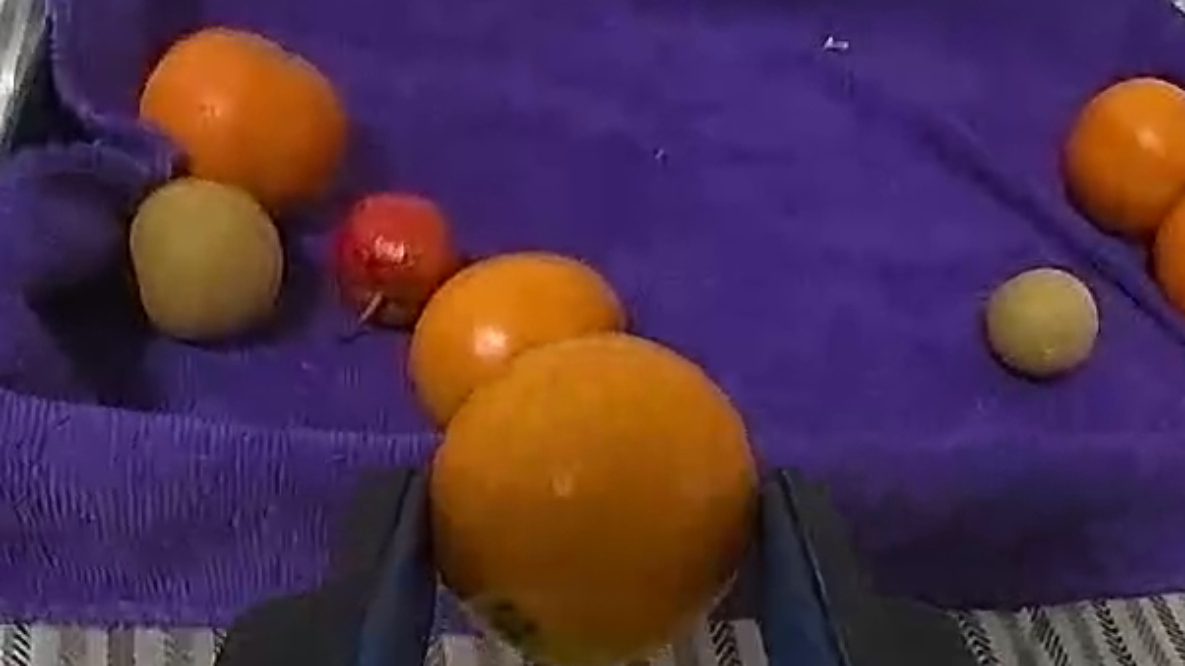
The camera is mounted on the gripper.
the orange at (595, 481) width across = 3cm
the purple cloth at (804, 127) → the orange at (595, 481) length = 21cm
the orange at (595, 481) vs the purple cloth nearer camera = The orange
